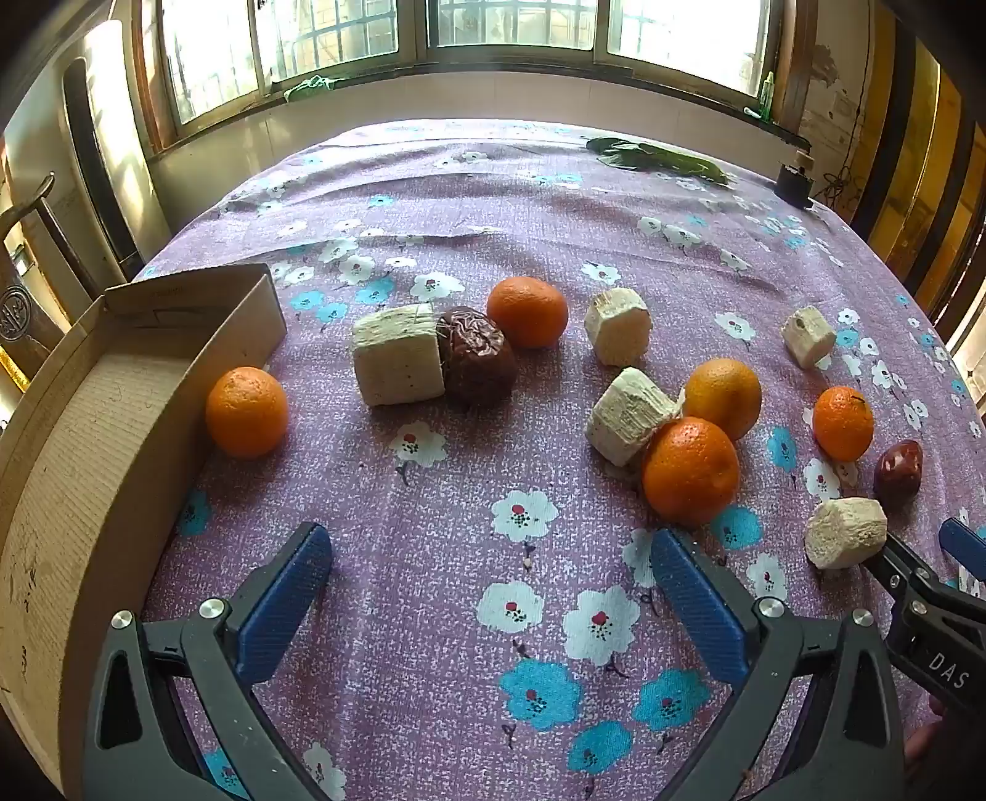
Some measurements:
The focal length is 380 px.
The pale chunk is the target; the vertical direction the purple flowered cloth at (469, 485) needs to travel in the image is up.
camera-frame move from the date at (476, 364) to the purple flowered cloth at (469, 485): 0.2 cm left, 4.1 cm down and 0.5 cm back
